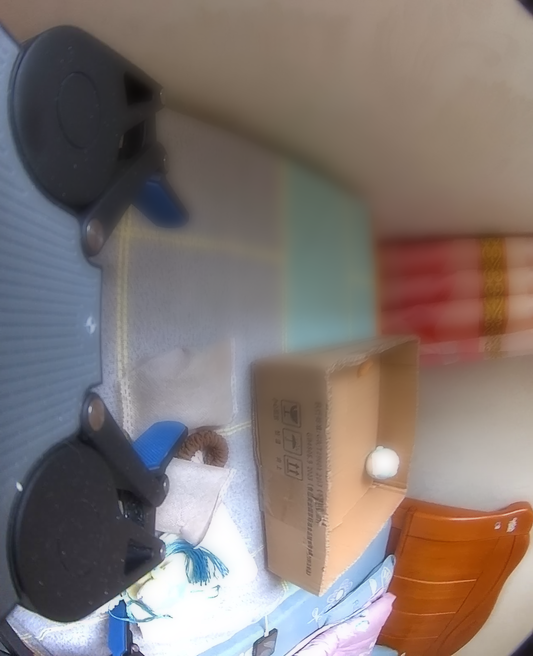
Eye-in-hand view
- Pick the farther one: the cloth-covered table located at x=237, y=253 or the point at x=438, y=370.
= point at x=438, y=370
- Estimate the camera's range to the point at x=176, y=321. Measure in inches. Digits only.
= 8.3
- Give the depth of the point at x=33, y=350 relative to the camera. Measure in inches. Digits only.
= 1.6
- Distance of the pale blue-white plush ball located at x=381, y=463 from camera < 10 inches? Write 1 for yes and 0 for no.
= 0
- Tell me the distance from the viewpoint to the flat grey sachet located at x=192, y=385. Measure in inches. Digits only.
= 7.7
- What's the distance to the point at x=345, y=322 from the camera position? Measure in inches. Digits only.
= 14.7
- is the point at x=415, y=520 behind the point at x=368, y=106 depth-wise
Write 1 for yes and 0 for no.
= 1
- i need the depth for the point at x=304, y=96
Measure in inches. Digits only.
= 8.2
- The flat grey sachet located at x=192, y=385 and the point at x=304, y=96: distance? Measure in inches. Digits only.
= 9.9
